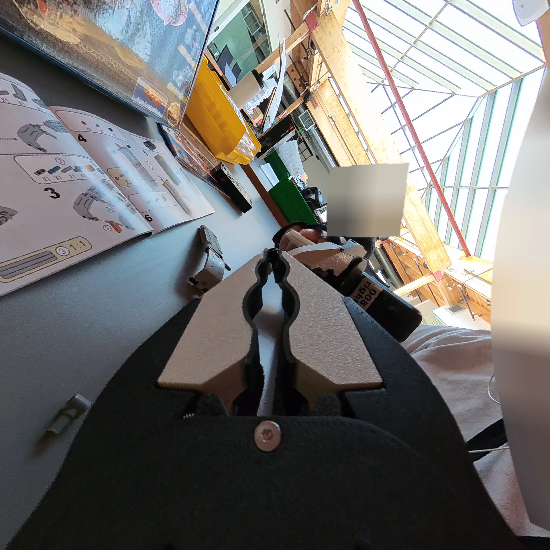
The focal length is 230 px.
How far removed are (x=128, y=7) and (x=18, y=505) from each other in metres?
0.356

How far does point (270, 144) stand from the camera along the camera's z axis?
4.322 ft

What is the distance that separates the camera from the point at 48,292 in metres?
0.123

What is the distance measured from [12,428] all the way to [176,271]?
0.489ft

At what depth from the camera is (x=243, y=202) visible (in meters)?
0.511

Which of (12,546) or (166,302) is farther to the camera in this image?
(166,302)

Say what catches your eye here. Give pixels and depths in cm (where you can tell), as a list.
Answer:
- small black pin (272,253)
- open instruction booklet (74,178): 15.5 cm
- small grey assembly (209,265): 23.2 cm

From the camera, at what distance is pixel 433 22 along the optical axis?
4.762 meters

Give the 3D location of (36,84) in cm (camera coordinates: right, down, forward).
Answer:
(-19.8, -15.9, 19.2)

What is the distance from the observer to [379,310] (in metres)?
0.265

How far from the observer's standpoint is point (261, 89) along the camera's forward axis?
0.902 metres

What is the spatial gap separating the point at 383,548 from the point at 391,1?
26.231ft

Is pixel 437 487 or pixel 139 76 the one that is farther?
pixel 139 76

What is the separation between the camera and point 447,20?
445.7 cm

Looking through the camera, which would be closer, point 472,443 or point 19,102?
point 19,102

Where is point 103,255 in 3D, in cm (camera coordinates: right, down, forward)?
(-12.1, -1.4, 16.4)

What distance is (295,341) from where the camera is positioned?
0.077 m

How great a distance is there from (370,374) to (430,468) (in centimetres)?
2.3
